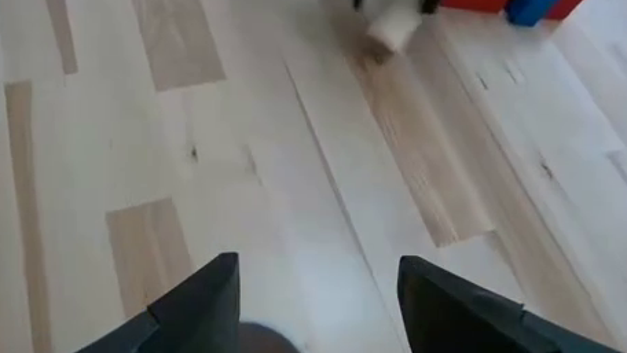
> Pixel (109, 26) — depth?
~0.295 m
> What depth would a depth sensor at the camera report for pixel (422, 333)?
~0.091 m
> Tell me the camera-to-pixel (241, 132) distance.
~0.278 m
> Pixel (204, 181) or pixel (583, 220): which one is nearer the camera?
Pixel (204, 181)
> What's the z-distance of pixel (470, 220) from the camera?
~0.281 m
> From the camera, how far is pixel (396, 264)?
~0.258 m
